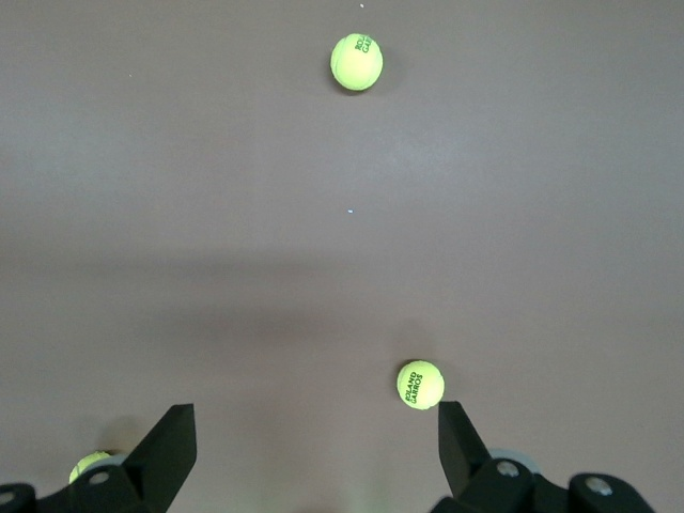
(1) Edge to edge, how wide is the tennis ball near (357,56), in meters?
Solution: I'd put it at 0.066 m.
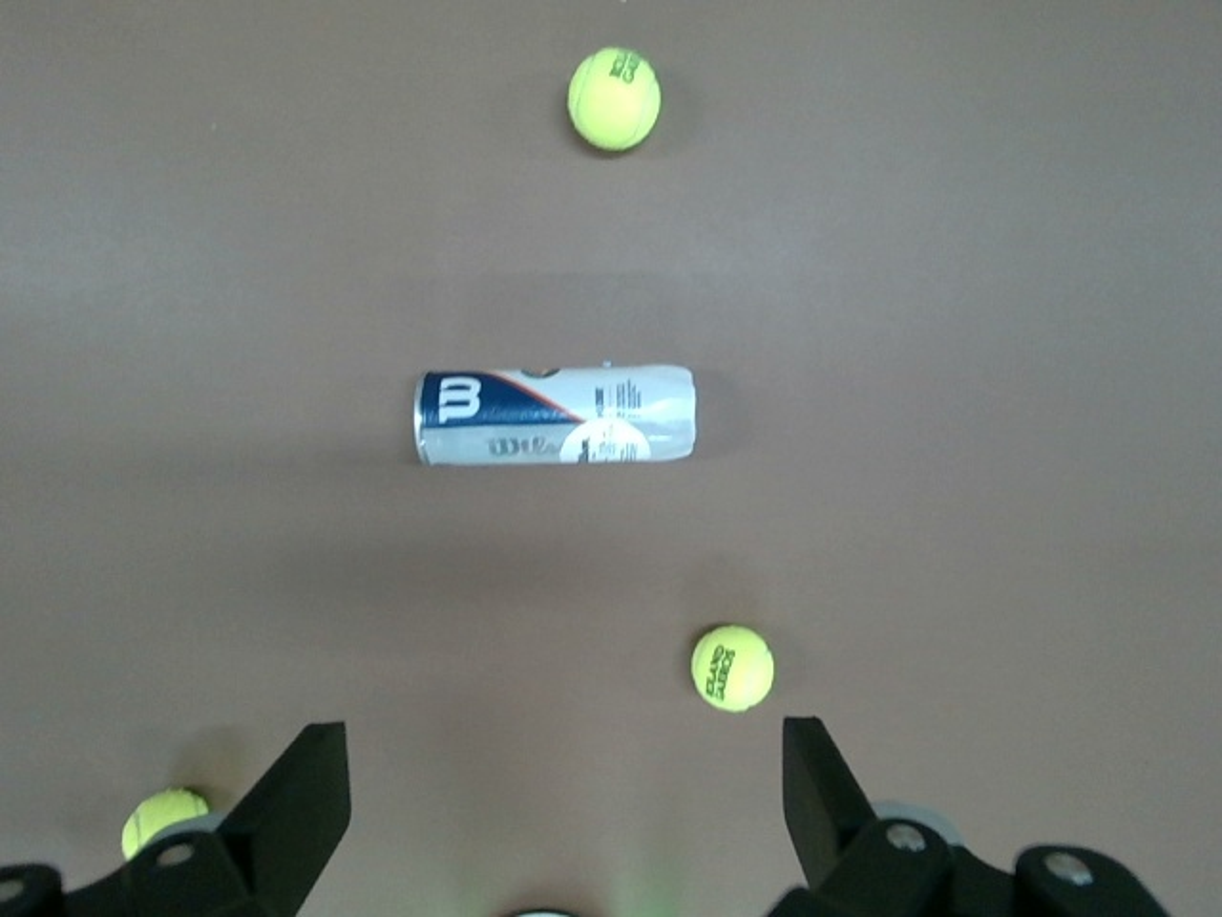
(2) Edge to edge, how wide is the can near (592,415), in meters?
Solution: I'd put it at 0.071 m.
